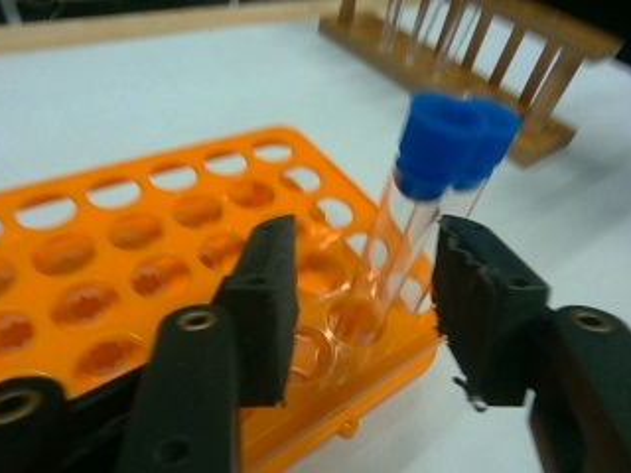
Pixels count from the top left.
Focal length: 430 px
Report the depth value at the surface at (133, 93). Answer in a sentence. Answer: The camera is 30 cm from the surface at (133, 93).
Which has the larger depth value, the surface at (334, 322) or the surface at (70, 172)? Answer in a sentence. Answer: The surface at (70, 172) sits farther back.
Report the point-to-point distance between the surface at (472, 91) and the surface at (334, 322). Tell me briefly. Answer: Roughly 28 cm.
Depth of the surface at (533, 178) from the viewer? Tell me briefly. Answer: Roughly 29 cm from the viewpoint.
